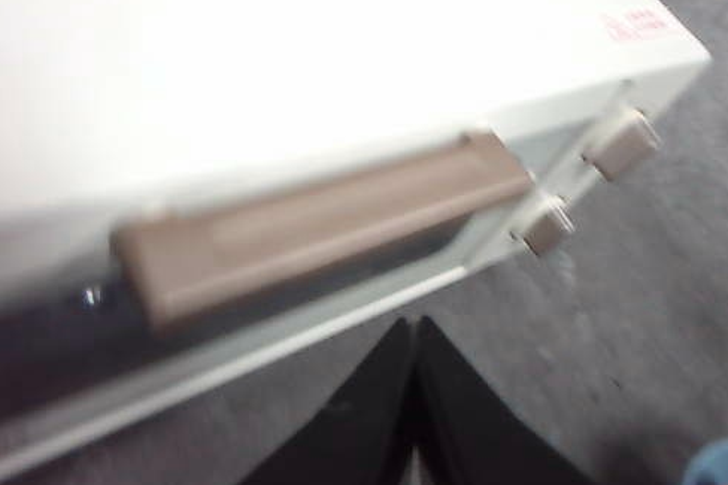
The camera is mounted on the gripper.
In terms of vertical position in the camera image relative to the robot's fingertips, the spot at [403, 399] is further down.
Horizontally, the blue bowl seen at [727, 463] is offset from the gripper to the right.
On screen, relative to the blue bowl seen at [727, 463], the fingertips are higher.
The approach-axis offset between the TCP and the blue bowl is 20 centimeters.
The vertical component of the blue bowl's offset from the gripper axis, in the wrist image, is 22 centimeters down.
